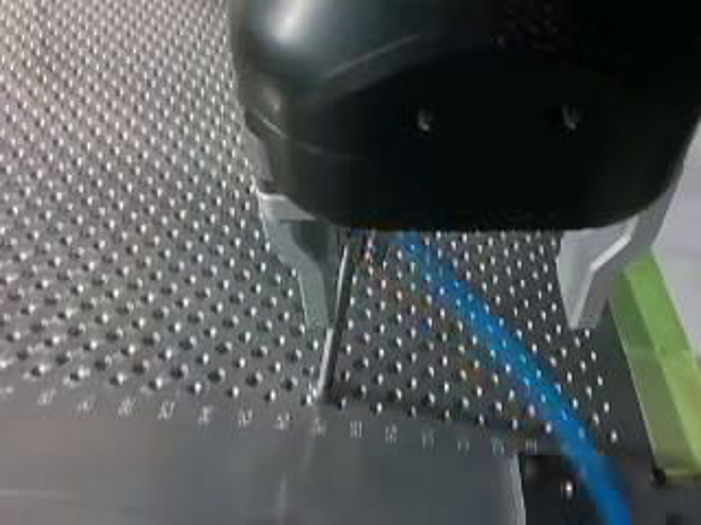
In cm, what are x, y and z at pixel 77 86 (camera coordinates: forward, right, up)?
(56.2, -21.9, 14.2)

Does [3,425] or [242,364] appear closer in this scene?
[3,425]

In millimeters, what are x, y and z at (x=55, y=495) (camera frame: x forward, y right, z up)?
(315, -135, -107)

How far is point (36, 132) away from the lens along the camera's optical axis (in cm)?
51.1

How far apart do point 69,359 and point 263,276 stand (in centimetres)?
12.2

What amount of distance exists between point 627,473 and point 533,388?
0.071m

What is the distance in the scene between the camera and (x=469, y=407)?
380 millimetres

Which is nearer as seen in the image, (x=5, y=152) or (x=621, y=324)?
(x=621, y=324)

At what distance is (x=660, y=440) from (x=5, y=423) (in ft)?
1.165

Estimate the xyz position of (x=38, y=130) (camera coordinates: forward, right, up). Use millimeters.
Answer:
(512, -228, 97)

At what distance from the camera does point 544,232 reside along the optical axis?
508mm

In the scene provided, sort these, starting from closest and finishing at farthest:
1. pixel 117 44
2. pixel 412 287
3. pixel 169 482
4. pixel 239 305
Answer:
pixel 169 482 < pixel 239 305 < pixel 412 287 < pixel 117 44

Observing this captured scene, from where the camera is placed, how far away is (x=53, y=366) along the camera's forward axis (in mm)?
365

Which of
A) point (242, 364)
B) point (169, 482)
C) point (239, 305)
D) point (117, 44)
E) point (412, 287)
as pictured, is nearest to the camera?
point (169, 482)

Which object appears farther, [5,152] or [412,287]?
[5,152]

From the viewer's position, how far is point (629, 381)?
1.347 ft

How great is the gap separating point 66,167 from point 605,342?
15.36 inches

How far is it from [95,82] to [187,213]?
182 millimetres

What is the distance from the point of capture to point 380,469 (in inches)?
13.57

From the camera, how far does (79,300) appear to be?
0.400 m

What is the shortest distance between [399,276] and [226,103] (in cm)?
23.3

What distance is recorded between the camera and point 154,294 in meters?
0.412

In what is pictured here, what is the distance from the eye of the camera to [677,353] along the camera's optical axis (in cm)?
43.5
